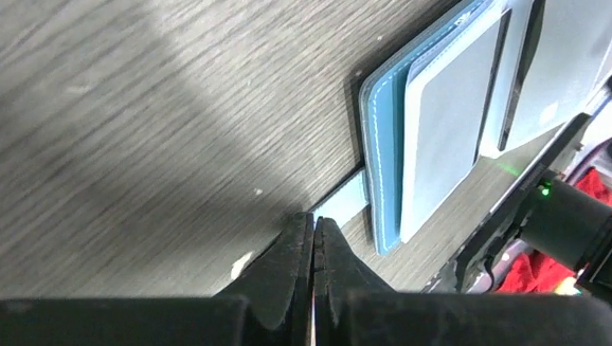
### Is it more than 30 centimeters from the camera to pixel [466, 22]?
(a) Yes
(b) No
(b) No

### Is pixel [186, 147] or pixel [263, 214] the nearer one?
(a) pixel [186, 147]
(b) pixel [263, 214]
(a) pixel [186, 147]

### Of pixel [40, 117] and pixel [378, 307], which sits deeper in the scene?
(a) pixel [378, 307]
(b) pixel [40, 117]
(b) pixel [40, 117]

### Tell me the distance from the camera to pixel [38, 248].
(a) 9 centimeters
(b) 17 centimeters
(a) 9 centimeters

### Give me the direct distance from pixel [38, 248] to pixel [466, 22].
(a) 13 centimeters
(b) 61 centimeters
(c) 28 centimeters
(d) 131 centimeters
(a) 13 centimeters

